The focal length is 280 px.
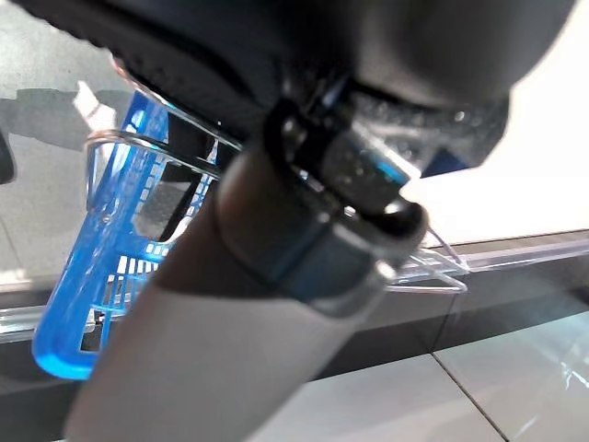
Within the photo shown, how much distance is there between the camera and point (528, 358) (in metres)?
0.79

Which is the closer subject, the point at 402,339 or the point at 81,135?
the point at 81,135

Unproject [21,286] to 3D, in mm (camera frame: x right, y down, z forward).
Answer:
(-514, 97, 517)

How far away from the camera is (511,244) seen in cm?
85.6

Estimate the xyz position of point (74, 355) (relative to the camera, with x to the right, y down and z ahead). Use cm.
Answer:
(-15.9, 8.6, 19.8)

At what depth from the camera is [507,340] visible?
0.84 m

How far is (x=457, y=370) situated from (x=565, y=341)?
0.43 meters

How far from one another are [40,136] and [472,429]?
3.281 ft

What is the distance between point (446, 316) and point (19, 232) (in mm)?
955

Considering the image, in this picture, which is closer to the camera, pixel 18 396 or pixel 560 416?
pixel 18 396

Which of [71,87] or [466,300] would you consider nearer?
[71,87]

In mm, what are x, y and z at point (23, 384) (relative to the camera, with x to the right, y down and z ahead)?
(-459, 251, 459)

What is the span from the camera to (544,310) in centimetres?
89.5

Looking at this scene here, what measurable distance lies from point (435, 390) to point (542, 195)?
0.68 metres

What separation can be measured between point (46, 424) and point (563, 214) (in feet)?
4.90

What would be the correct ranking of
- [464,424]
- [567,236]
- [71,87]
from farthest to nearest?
[567,236], [464,424], [71,87]

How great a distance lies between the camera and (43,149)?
446mm

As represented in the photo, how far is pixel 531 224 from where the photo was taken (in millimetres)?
895

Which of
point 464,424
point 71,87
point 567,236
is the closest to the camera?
point 71,87

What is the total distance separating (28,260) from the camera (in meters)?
0.51

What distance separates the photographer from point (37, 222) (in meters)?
0.49

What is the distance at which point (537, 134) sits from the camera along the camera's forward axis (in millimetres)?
731

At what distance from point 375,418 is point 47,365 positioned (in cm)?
63.0
